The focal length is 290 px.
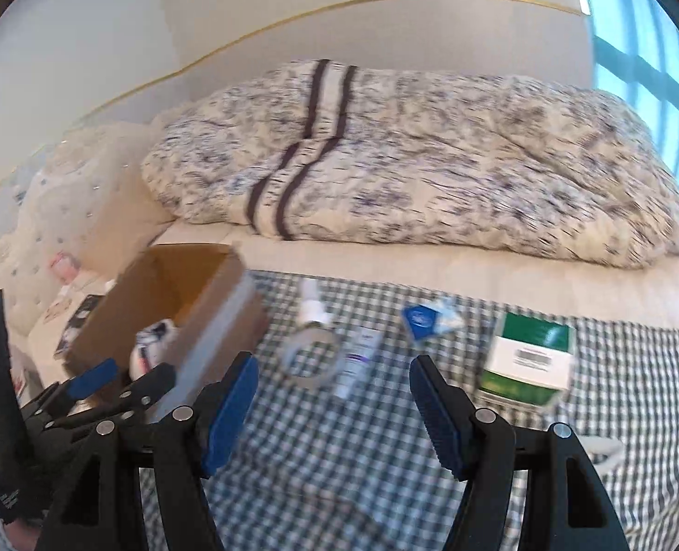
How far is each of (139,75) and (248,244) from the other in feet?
4.63

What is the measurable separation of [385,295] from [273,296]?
0.634ft

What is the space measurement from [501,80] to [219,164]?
0.85 meters

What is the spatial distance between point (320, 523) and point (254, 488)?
0.09 m

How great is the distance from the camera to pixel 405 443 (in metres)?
0.27

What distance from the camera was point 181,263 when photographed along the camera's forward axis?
16.64 inches

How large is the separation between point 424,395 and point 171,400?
10.51 inches

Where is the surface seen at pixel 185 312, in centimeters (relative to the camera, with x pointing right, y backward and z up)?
(-29.8, -49.4, -7.0)

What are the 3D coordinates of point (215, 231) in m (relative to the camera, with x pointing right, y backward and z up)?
(-0.342, -0.733, 0.123)

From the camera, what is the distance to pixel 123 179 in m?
1.00

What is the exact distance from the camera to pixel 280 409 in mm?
326

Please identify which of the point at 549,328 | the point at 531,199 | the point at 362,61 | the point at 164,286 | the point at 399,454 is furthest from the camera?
the point at 362,61

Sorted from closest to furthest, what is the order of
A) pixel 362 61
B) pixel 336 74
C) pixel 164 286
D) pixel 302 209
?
pixel 164 286, pixel 302 209, pixel 336 74, pixel 362 61

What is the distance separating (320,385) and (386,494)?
0.16 meters

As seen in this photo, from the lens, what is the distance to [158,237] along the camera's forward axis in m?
0.82

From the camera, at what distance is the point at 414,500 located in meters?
0.22

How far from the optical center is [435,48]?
745 mm

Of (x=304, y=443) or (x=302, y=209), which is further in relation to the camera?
(x=302, y=209)

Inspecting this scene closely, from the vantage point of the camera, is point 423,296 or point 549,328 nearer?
point 549,328

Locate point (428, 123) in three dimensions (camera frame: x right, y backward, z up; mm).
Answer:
(227, -627, 388)

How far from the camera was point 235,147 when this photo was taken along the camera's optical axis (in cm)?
78.5

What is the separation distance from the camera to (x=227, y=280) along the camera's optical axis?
34.0cm

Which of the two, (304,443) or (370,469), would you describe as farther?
(304,443)
